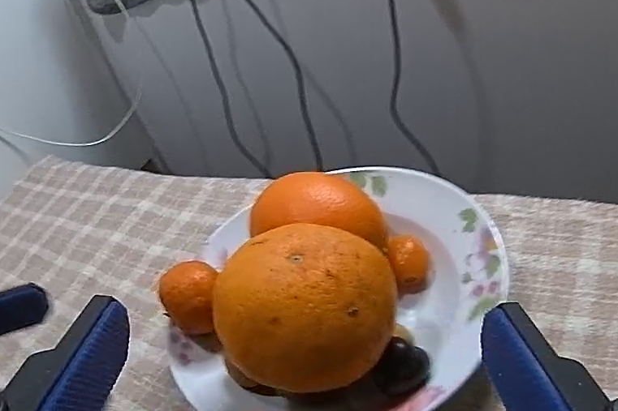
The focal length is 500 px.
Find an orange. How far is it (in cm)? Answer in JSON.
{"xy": [304, 301], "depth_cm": 17.2}
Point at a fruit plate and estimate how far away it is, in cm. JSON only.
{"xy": [471, 267], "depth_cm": 23.3}
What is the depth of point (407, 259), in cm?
25.3
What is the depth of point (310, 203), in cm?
24.5
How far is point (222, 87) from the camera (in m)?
0.605
